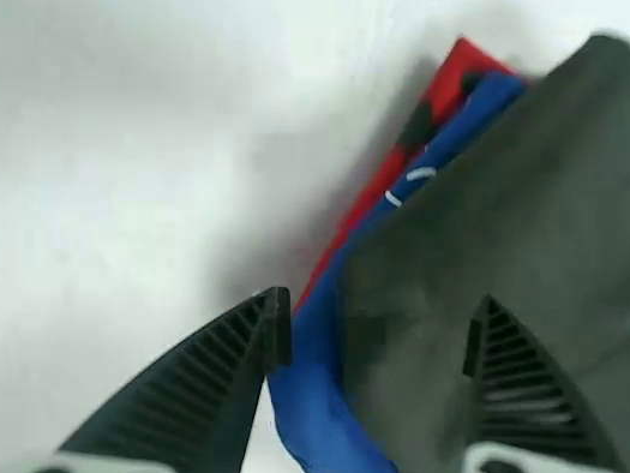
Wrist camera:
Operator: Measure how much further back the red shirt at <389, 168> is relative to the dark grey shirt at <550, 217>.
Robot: 2.6 centimetres
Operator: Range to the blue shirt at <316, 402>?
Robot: 15.9 centimetres
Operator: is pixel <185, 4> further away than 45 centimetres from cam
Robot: no
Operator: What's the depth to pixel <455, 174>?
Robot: 16.4 centimetres
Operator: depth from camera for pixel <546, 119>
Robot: 16.0 centimetres
